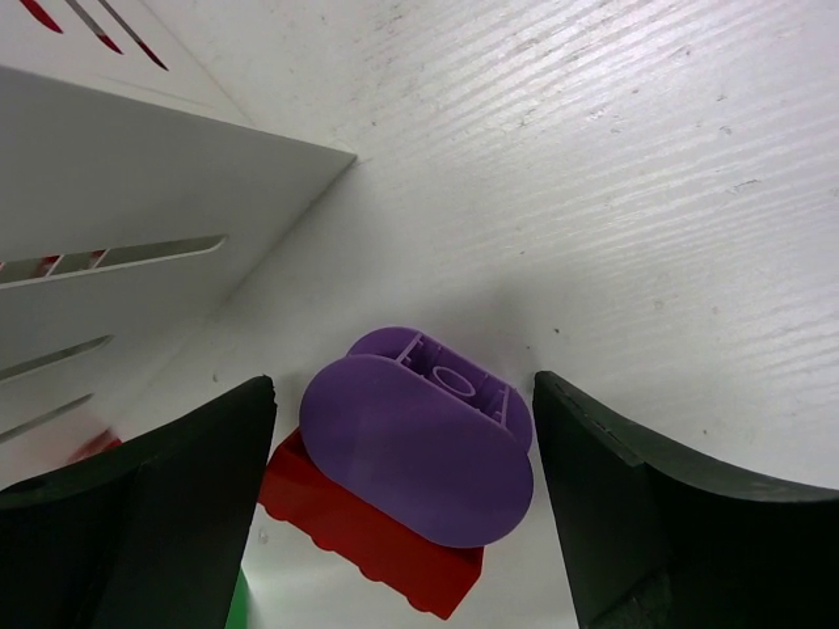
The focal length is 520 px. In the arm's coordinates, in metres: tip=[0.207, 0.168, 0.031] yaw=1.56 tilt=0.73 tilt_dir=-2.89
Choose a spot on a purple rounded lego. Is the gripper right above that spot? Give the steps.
Purple rounded lego: at (420, 439)
Where the gripper would land: (403, 385)
Error right in the image ≈ 0.012 m
Error up in the image ≈ -0.004 m
Image right, in the arm's axes = (cos(yaw), sin(yaw)) = (cos(1.56), sin(1.56)) = (0.011, 1.000)
Image up, in the arm's axes = (-sin(yaw), cos(yaw)) = (-1.000, 0.011)
Move = error right × image right + error up × image up = 0.012 × (0.011, 1.000) + (-0.004) × (-1.000, 0.011) = (0.004, 0.012) m
New position = tip + move = (0.207, 0.168) + (0.004, 0.012) = (0.211, 0.180) m
Length of the move = √(0.004² + 0.012²) = 0.013 m
Lined up (within 0.02 m)? 0.013 < 0.02, so yes
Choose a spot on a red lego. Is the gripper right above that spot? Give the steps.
Red lego: at (367, 531)
Where the gripper would land: (403, 385)
Error right in the image ≈ -0.003 m
Error up in the image ≈ -0.031 m
Image right, in the arm's axes = (cos(yaw), sin(yaw)) = (cos(1.56), sin(1.56)) = (0.011, 1.000)
Image up, in the arm's axes = (-sin(yaw), cos(yaw)) = (-1.000, 0.011)
Move = error right × image right + error up × image up = -0.003 × (0.011, 1.000) + (-0.031) × (-1.000, 0.011) = (0.031, -0.003) m
New position = tip + move = (0.207, 0.168) + (0.031, -0.003) = (0.238, 0.165) m
Length of the move = √(0.031² + (-0.003)²) = 0.031 m
Lined up (within 0.02 m)? 0.031 ≥ 0.02, so no
